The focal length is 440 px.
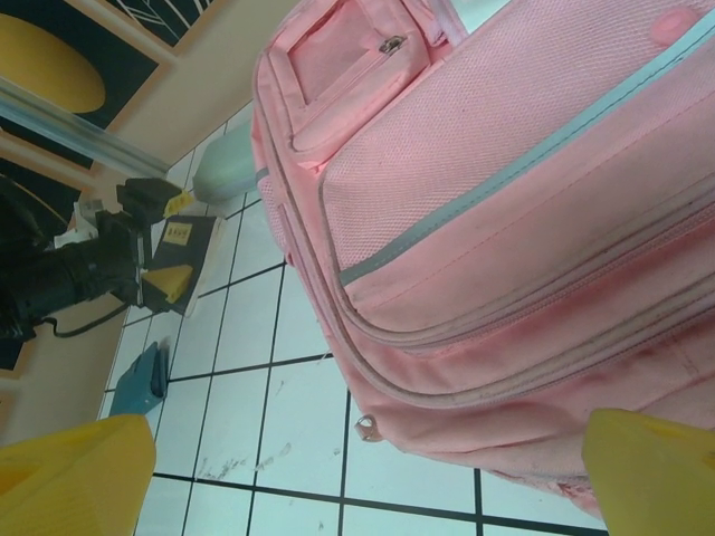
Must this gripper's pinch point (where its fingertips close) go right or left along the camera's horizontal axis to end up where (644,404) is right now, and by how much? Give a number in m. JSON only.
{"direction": "right", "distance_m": 0.089}

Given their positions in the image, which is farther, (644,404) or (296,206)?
(296,206)

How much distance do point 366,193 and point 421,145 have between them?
40 millimetres

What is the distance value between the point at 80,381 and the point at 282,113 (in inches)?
21.93

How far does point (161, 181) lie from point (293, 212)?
0.250m

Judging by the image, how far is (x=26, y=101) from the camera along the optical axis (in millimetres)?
683

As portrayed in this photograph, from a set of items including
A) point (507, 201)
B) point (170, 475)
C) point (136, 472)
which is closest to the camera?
point (136, 472)

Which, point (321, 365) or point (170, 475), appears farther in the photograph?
point (170, 475)

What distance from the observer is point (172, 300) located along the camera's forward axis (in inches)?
20.28

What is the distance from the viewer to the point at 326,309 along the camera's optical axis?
256 mm

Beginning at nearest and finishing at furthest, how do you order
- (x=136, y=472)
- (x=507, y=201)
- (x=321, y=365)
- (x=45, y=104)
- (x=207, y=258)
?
(x=136, y=472), (x=507, y=201), (x=321, y=365), (x=207, y=258), (x=45, y=104)

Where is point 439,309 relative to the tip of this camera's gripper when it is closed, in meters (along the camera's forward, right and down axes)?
(0.098, 0.033, -0.018)

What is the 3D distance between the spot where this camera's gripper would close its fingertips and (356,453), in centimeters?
22.0

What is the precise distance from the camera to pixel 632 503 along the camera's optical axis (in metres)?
0.077

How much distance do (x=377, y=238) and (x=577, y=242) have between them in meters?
0.097

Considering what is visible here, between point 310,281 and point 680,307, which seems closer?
point 680,307

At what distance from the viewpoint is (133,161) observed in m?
0.796

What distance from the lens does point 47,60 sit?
2.061 feet

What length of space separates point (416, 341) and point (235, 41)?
548 mm

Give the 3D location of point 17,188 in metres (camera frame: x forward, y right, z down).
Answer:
(0.679, -0.529, -0.132)

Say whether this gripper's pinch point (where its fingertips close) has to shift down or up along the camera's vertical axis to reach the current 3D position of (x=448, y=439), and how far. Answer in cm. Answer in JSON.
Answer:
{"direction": "down", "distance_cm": 3.4}

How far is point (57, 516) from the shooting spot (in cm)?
6.7

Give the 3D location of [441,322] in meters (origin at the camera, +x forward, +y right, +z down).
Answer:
(0.187, 0.036, 0.021)

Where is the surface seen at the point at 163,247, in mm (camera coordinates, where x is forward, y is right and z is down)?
(595, -262, -34)

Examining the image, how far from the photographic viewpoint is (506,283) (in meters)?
0.176

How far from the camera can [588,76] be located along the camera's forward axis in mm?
188

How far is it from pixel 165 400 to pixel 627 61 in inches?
20.60
